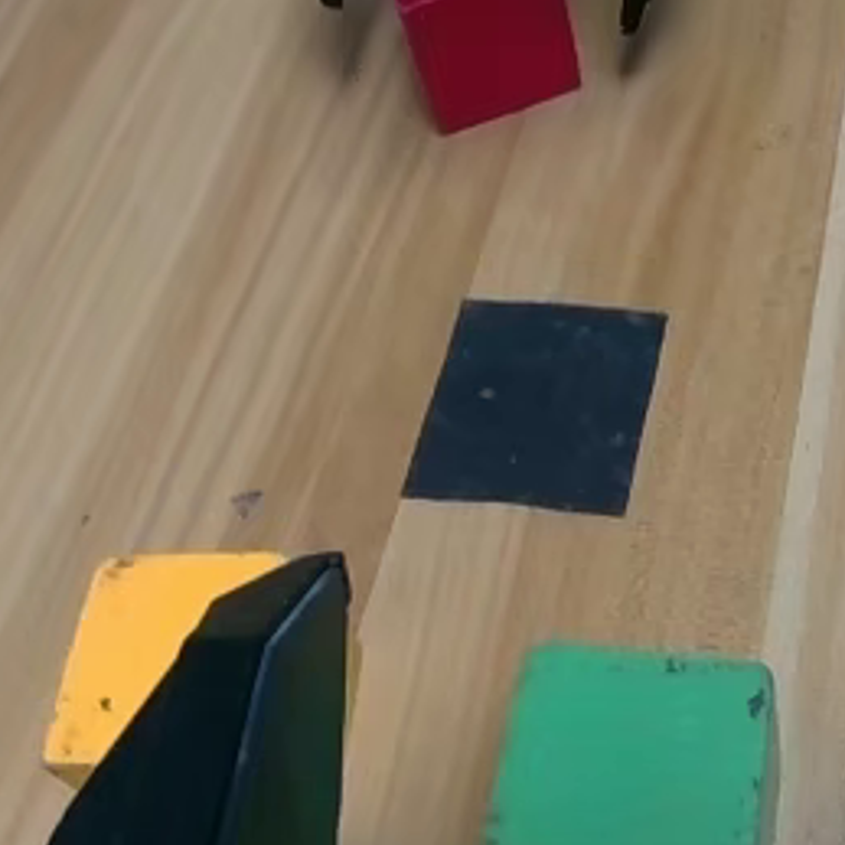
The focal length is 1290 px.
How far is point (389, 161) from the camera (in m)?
0.333
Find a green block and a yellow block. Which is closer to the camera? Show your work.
Green block: at (634, 794), depth ≈ 19.2 cm
Yellow block: at (148, 598), depth ≈ 22.4 cm
Comparison: 19.2 < 22.4
Answer: green block
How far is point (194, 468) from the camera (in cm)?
28.9
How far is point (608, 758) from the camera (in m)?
0.196
